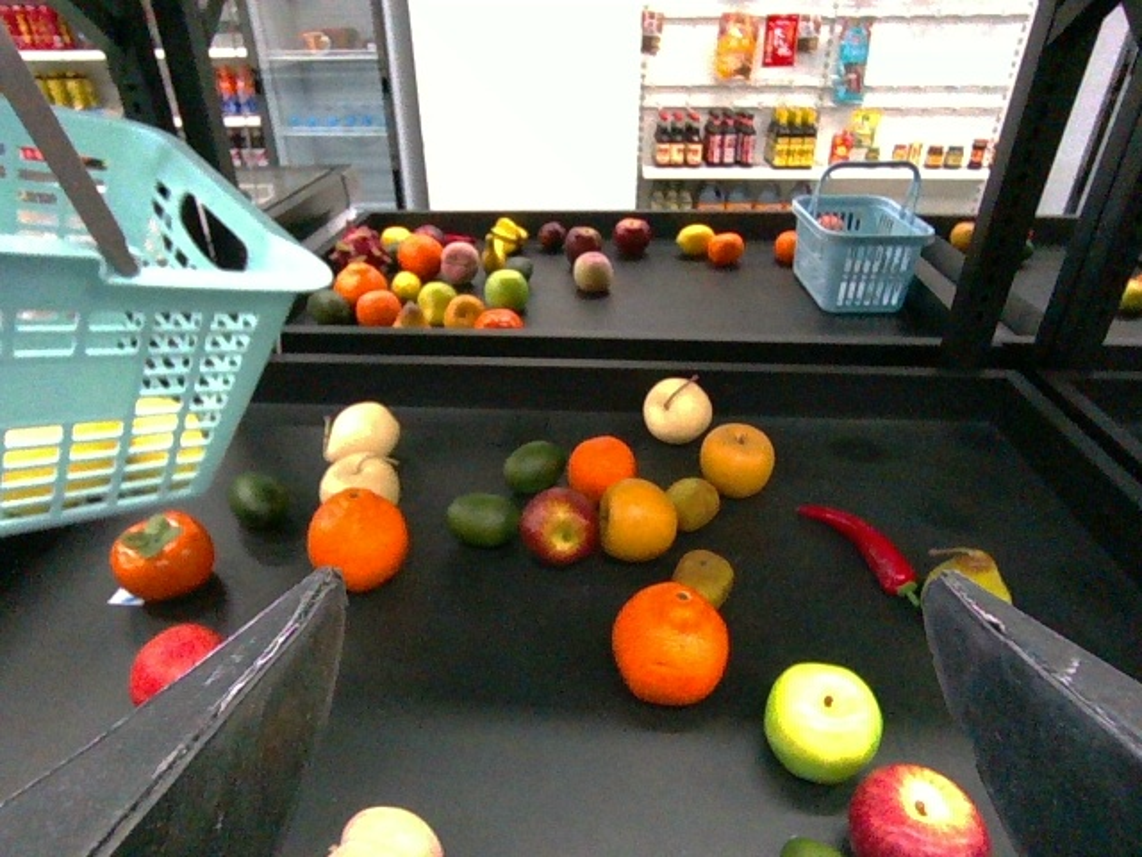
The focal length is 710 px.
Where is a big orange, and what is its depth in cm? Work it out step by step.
Pixel: (668, 645)
Edge pixels: (670, 581), (670, 706)
Span in pixels = 706 - 581 = 125 px
True span ≈ 9.9 cm
Depth = focal length × true span / span in pixels = 710 × 9.9 / 125 = 56.2 cm
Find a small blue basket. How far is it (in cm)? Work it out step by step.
Pixel: (860, 252)
Edge pixels: (798, 238), (934, 238)
Span in pixels = 934 - 798 = 136 px
True span ≈ 27.2 cm
Depth = focal length × true span / span in pixels = 710 × 27.2 / 136 = 142.0 cm
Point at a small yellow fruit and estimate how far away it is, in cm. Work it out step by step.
Pixel: (695, 502)
Edge pixels: (686, 477), (703, 526)
Span in pixels = √((703 - 686)² + (526 - 477)²) = 52 px
True span ≈ 5.8 cm
Depth = focal length × true span / span in pixels = 710 × 5.8 / 52 = 79.2 cm
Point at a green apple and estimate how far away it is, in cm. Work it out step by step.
Pixel: (825, 720)
Edge pixels: (824, 663), (824, 784)
Span in pixels = 784 - 663 = 121 px
True span ≈ 8.5 cm
Depth = focal length × true span / span in pixels = 710 × 8.5 / 121 = 49.9 cm
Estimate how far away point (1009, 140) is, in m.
0.869
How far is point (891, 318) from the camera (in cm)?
140.3
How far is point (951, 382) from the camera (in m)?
0.993
